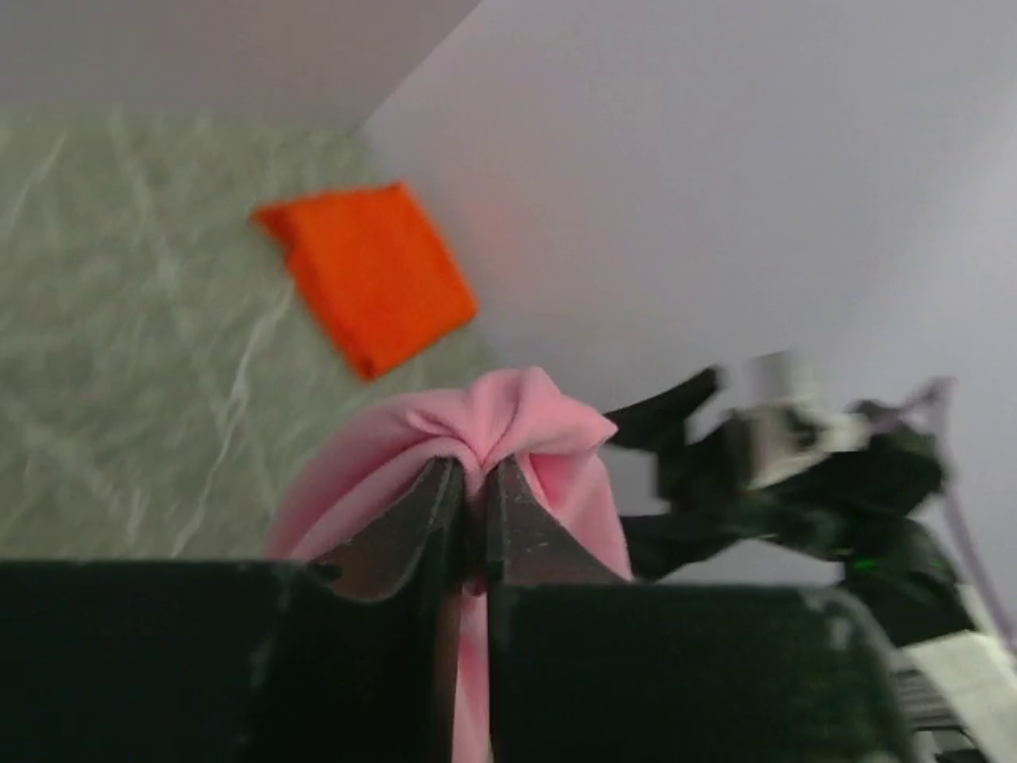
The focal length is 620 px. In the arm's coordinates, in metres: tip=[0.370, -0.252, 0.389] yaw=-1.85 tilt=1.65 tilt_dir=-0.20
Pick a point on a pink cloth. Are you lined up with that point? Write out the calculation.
Pink cloth: pixel (514, 414)
Where the gripper would land if lowered vertically: (481, 459)
Gap right in the picture ~ -0.005 m (as if seen from straight overhead; perspective puts the point's pixel right of the landing spot)
Gap up in the picture ~ 0.001 m
Picture right, in the arm's axes = (cos(yaw), sin(yaw)) = (cos(-1.85), sin(-1.85)) = (-0.276, -0.961)
Picture up, in the arm's axes = (-sin(yaw), cos(yaw)) = (0.961, -0.276)
Move = gap right * picture right + gap up * picture up = -0.005 * (-0.276, -0.961) + 0.001 * (0.961, -0.276) = (0.002, 0.005) m
Goal = tip + move = (0.370, -0.252) + (0.002, 0.005) = (0.372, -0.247) m
Distance to move = sqrt(0.002**2 + 0.005**2) = 0.005 m
Lined up (within 0.02 m)? 0.005 < 0.02, so yes
